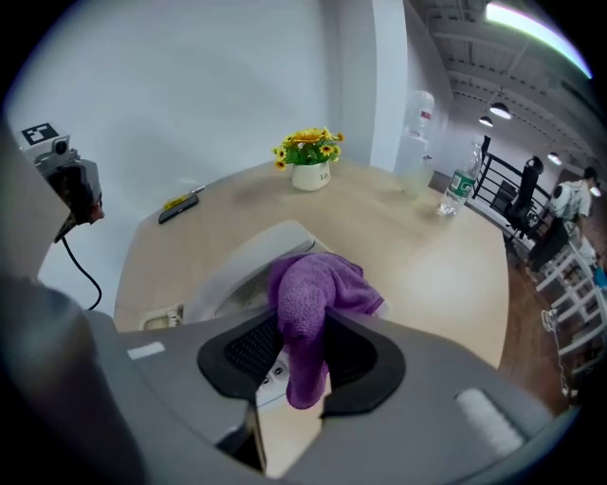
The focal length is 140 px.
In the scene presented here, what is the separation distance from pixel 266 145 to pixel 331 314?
0.828 meters

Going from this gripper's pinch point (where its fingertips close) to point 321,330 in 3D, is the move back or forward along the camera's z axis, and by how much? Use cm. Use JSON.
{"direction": "back", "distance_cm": 2.1}

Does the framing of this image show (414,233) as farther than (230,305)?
Yes

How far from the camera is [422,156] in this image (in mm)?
1064

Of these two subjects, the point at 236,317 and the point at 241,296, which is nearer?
the point at 236,317

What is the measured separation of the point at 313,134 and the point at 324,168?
0.340ft

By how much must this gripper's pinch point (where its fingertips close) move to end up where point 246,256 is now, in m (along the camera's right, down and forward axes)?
(-0.057, -0.035, 0.043)

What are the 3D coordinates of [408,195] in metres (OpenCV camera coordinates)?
(0.326, -0.140, 0.382)

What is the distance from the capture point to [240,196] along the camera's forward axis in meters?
0.447

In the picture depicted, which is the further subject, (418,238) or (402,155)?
(402,155)

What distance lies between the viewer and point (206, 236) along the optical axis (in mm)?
320

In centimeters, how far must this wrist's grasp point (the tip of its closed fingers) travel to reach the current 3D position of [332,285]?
3.4

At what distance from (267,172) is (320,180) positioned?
286mm

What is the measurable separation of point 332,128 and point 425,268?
3.425ft

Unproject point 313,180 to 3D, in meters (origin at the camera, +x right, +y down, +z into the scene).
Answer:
(0.027, -0.177, 0.404)

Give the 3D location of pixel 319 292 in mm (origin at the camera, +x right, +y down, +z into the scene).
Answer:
(11, 38, 102)

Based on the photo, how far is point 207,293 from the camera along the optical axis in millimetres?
133

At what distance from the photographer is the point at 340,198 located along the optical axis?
385 mm

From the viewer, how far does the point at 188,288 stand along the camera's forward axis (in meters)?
0.219

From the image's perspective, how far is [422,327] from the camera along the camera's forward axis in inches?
5.78

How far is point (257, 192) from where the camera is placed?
45.2cm

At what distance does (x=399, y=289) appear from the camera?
0.193 metres

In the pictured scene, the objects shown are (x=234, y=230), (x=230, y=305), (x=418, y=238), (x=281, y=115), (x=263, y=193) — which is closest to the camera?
(x=230, y=305)

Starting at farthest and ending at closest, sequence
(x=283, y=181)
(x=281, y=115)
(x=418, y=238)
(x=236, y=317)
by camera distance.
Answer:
1. (x=281, y=115)
2. (x=283, y=181)
3. (x=418, y=238)
4. (x=236, y=317)

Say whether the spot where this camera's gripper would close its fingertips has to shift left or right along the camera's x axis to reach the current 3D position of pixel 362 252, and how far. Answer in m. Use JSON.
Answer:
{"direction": "right", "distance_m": 0.114}

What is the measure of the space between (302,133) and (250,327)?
1.408ft

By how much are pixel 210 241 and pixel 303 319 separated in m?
0.320
